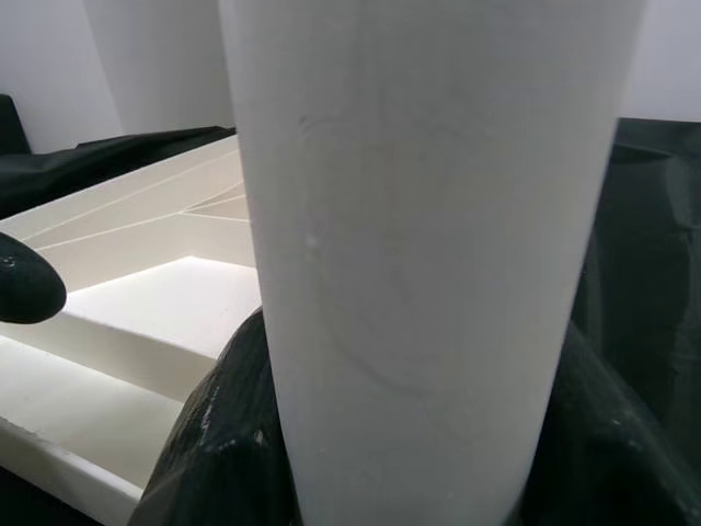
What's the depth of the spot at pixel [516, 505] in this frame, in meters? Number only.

0.061

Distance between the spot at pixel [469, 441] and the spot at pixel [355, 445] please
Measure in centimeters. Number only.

1.4

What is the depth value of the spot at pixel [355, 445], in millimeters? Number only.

55

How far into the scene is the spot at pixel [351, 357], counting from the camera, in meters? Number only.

0.052

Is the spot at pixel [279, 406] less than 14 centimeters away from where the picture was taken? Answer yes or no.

yes

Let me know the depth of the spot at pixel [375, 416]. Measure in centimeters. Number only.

5.3

